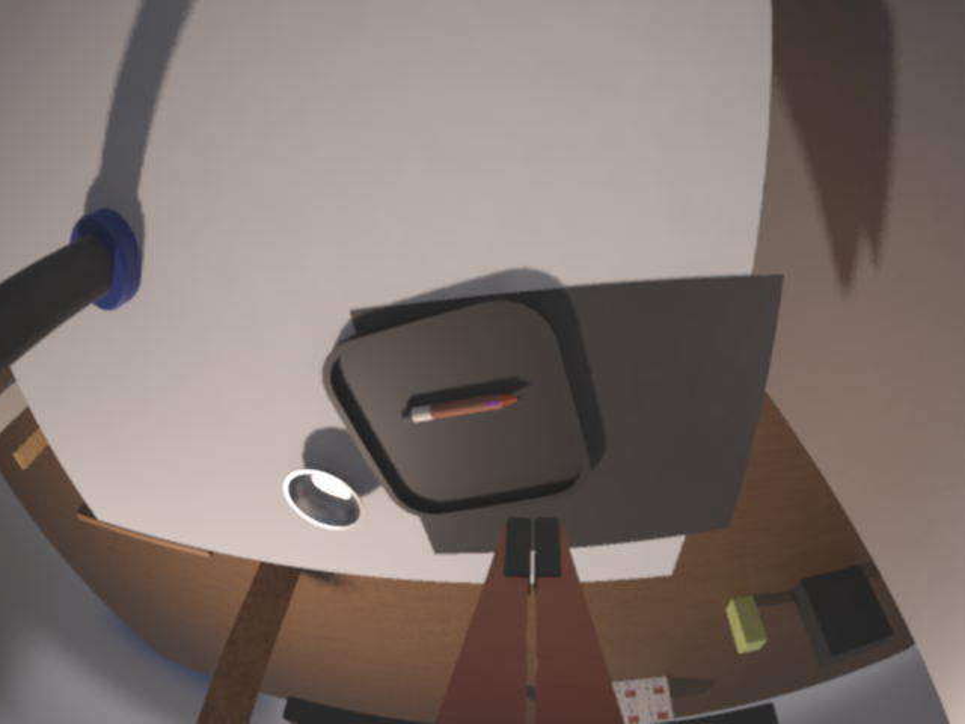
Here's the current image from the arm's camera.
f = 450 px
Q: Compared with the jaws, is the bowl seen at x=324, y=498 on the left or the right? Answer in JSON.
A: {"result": "left"}
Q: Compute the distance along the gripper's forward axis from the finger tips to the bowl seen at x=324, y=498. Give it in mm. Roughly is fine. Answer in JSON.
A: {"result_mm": 187}
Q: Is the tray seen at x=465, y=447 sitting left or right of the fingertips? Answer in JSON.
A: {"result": "left"}
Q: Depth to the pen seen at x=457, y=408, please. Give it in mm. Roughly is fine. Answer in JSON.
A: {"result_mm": 329}
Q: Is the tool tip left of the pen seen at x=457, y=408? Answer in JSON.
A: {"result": false}
